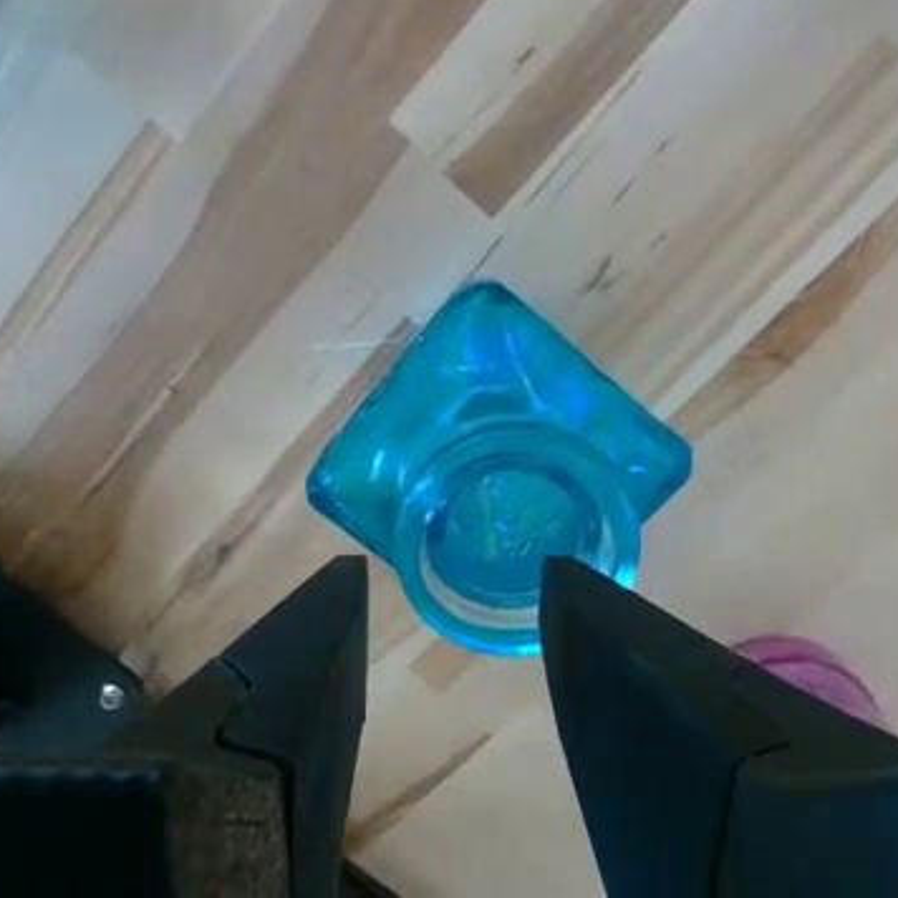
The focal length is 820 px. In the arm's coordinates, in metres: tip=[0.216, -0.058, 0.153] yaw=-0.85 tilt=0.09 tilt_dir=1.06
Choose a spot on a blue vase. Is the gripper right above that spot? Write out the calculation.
Blue vase: pixel (500, 465)
Going straight down, the gripper lands at: (453, 489)
Gap right in the picture: about 0.009 m
Gap up in the picture: about 0.004 m
Picture right, in the arm's axes = (cos(yaw), sin(yaw)) = (cos(-0.85), sin(-0.85)) = (0.660, -0.751)
Picture up, in the arm's axes = (-sin(yaw), cos(yaw)) = (0.751, 0.660)
Move = gap right * picture right + gap up * picture up = 0.009 * (0.660, -0.751) + 0.004 * (0.751, 0.660) = (0.009, -0.004) m
Goal = tip + move = (0.216, -0.058) + (0.009, -0.004) = (0.225, -0.062) m
Distance to move = sqrt(0.009^2 + (-0.004)^2) = 0.010 m
Lined up (within 0.02 m)? 0.010 < 0.02, so yes
